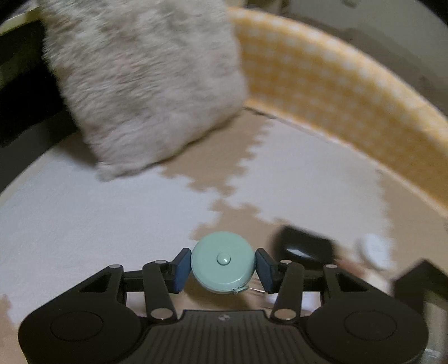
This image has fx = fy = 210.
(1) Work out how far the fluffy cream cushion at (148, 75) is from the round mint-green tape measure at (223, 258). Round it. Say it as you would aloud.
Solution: Twenty-two centimetres
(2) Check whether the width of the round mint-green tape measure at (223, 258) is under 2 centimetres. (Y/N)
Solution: N
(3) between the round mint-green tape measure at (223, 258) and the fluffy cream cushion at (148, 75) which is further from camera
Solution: The fluffy cream cushion
